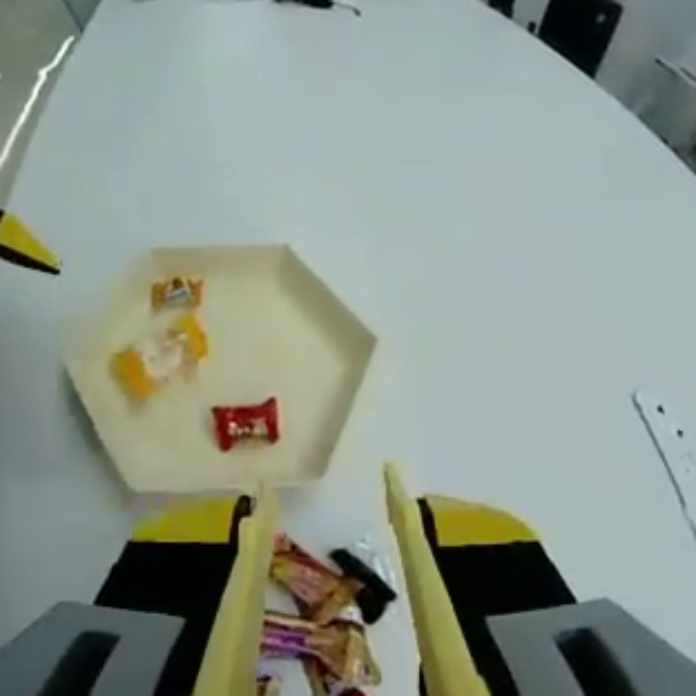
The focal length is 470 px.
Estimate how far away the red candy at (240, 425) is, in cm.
30.4
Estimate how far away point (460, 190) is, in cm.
54.0
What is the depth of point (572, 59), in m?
2.208
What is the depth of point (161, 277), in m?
0.364
